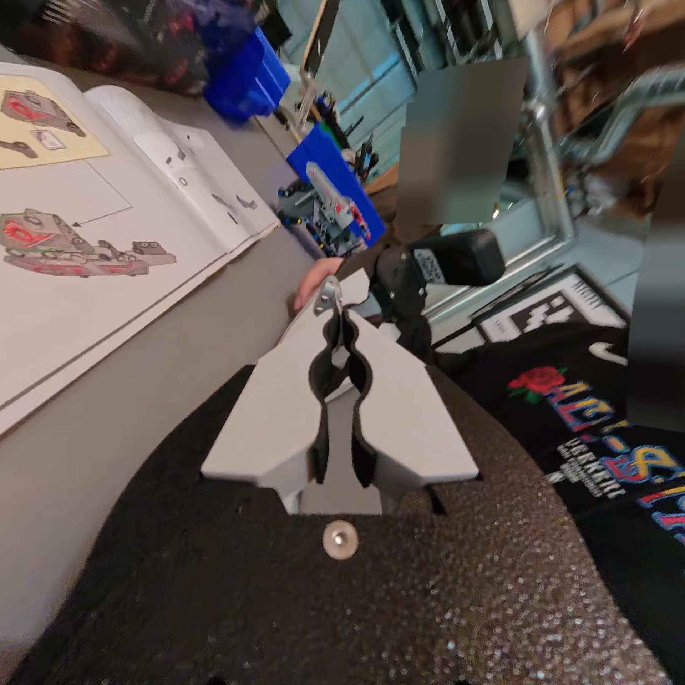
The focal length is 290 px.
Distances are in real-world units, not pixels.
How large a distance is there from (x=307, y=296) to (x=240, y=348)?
100mm

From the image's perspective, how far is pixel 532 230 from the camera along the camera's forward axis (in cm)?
388.8

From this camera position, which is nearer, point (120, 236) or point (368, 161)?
point (120, 236)

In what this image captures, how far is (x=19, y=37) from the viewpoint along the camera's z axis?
0.510 ft

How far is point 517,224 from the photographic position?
3.88m

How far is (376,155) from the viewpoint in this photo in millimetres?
1274

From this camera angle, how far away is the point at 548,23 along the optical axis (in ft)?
9.38

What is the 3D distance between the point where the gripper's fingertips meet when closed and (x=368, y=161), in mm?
1267

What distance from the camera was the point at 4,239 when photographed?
108 mm

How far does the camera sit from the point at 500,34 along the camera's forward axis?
9.255ft

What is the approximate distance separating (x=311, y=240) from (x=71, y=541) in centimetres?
44.8

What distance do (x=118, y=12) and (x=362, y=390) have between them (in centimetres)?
28.7

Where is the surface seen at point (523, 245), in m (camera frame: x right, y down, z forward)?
(2.497, -1.333, 3.956)

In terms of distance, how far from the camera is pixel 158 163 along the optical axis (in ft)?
0.66

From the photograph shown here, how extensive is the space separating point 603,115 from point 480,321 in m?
3.68

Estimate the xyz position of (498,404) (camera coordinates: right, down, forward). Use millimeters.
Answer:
(186, 74, 343)

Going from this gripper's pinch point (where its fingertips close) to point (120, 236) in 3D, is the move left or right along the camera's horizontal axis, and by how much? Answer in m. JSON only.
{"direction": "left", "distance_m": 0.114}

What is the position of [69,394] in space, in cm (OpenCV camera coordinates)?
(-9.9, 1.9, 10.4)

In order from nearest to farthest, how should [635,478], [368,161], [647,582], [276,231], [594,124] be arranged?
[647,582], [635,478], [276,231], [368,161], [594,124]

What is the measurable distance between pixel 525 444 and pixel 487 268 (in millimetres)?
196

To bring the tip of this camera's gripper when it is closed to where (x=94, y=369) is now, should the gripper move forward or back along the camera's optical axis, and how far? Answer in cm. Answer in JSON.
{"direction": "back", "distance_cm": 3.8}

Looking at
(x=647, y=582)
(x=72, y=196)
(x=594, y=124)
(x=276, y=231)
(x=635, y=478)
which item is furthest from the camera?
(x=594, y=124)

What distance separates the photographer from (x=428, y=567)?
4.7cm

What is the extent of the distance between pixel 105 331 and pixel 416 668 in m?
0.15

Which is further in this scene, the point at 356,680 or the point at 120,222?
the point at 120,222

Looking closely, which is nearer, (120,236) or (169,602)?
(169,602)

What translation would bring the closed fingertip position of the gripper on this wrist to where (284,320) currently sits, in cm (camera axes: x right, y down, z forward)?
(-5.3, -0.5, 11.0)
